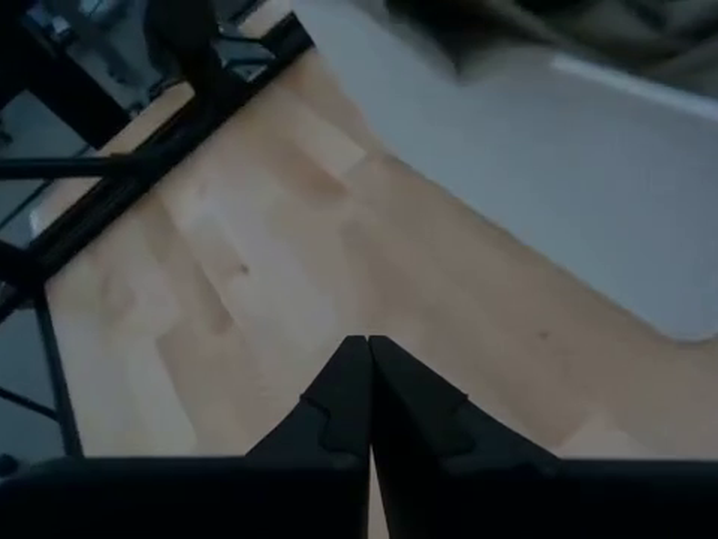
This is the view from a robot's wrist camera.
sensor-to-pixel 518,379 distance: 35.3cm
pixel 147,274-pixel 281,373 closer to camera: Pixel 281,373
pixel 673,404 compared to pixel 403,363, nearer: Pixel 403,363
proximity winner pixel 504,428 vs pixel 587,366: Pixel 504,428
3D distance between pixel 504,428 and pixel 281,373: 37.9cm
